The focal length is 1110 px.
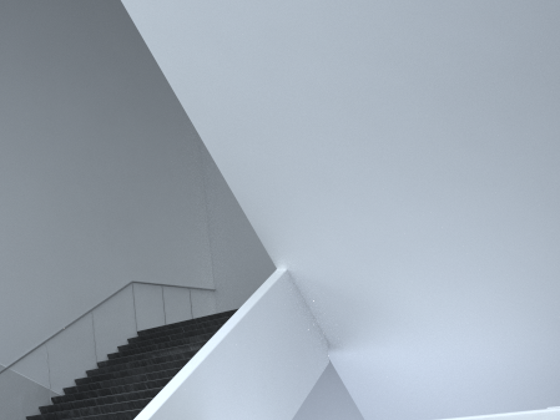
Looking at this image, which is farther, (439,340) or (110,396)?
(110,396)

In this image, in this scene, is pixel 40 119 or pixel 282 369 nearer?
pixel 282 369

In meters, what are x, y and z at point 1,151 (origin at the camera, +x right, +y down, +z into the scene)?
(-5.36, -1.13, 21.18)

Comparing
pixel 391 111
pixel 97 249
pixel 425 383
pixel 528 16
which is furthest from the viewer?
pixel 97 249

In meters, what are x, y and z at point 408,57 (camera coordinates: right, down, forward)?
(1.40, -1.66, 12.39)

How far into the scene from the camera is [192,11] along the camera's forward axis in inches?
543

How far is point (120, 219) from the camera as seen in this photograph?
24122 millimetres

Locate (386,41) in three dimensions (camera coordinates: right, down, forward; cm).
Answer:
(115, -183, 1237)

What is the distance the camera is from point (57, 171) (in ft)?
74.0

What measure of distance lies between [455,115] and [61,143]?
12.0 meters

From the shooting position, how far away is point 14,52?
2210cm

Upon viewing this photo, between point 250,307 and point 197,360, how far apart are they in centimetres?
210

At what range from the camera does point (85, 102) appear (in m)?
23.9

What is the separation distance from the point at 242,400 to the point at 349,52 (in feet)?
17.2

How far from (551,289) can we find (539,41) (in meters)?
4.32

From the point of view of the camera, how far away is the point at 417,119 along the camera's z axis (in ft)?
43.1

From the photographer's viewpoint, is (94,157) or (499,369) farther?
(94,157)

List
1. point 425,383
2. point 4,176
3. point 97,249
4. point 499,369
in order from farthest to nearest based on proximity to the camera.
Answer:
1. point 97,249
2. point 4,176
3. point 425,383
4. point 499,369

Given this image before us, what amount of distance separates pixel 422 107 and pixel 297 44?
165 centimetres

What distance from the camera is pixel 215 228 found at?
27090 millimetres

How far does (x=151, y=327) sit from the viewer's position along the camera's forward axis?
79.9 feet

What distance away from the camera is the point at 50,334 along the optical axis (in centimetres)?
2133

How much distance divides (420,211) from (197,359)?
3.51 metres
